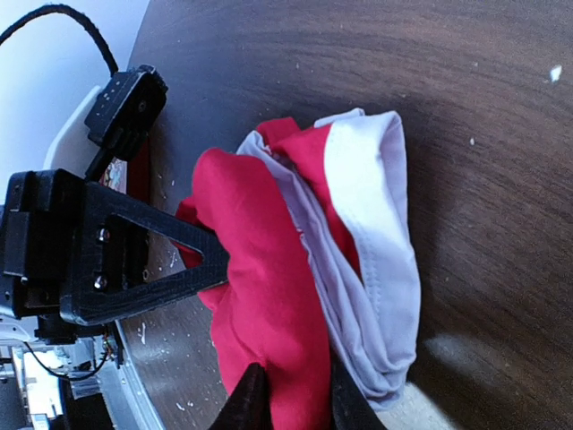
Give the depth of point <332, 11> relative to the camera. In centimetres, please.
12.1 cm

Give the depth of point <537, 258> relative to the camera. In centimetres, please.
6.5 cm

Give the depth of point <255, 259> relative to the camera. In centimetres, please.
8.6 cm

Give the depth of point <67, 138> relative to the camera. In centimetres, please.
13.6 cm

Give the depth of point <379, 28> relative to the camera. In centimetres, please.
10.4 cm

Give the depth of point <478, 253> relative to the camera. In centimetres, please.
7.9 cm

